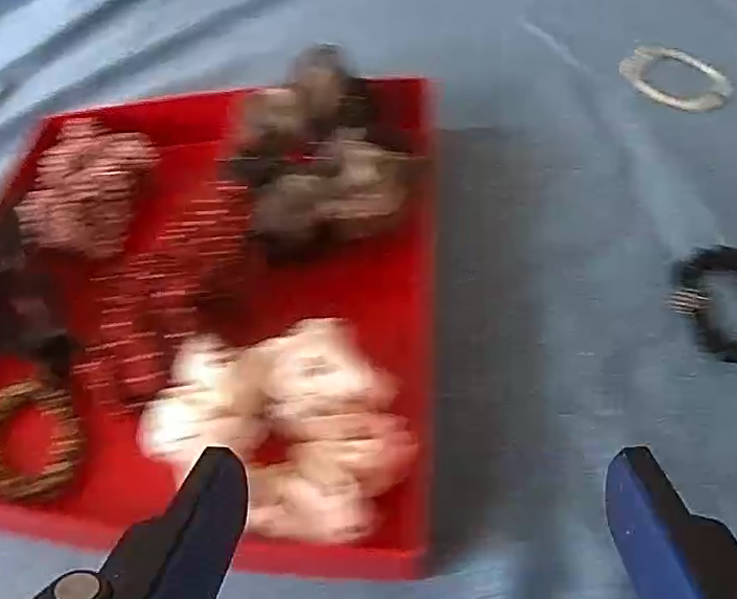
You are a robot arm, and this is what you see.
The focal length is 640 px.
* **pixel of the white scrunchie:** (289,413)
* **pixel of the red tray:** (370,310)
